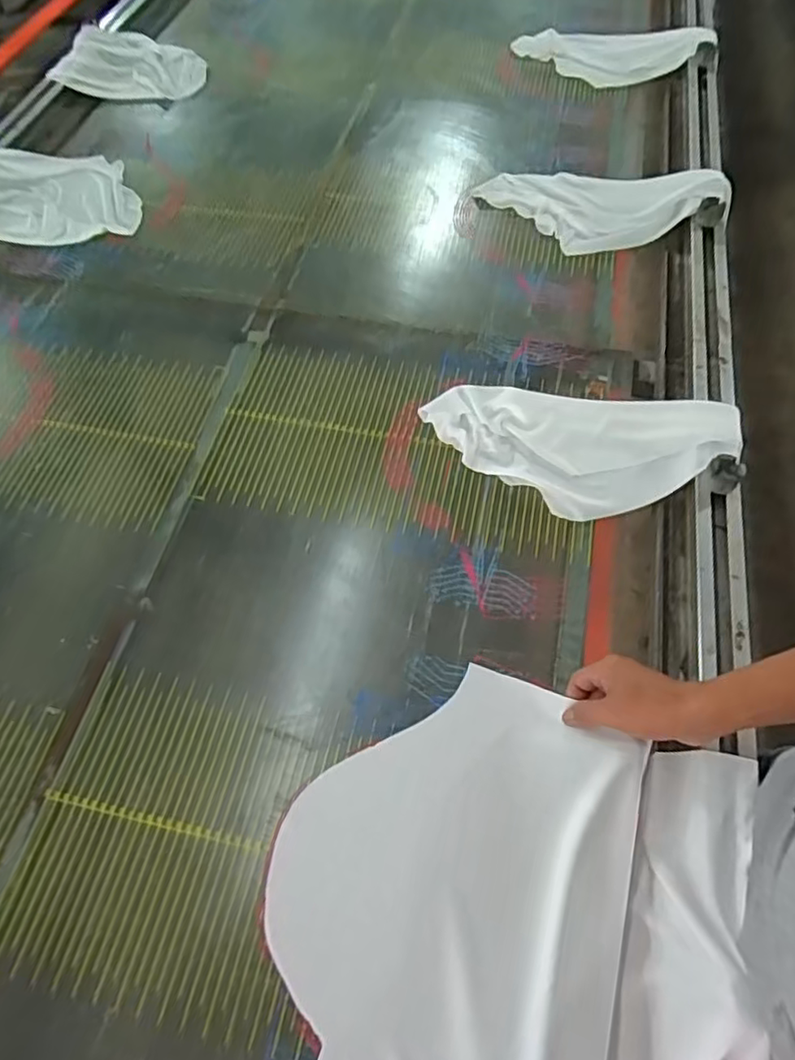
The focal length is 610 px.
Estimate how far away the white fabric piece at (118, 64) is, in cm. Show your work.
Edges: (60, 58), (206, 81)
True span ≈ 31.4 cm
Span in pixels = √((206 - 60)² + (81 - 58)²) = 148 px
Distance = focal length · true span / span in pixels = 610 · 31.4 / 148 = 129.4 cm
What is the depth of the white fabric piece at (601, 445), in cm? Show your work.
Edges: (422, 421), (743, 443)
True span ≈ 40.1 cm
Span in pixels = √((743 - 422)² + (443 - 421)²) = 322 px
Distance = focal length · true span / span in pixels = 610 · 40.1 / 322 = 76.0 cm
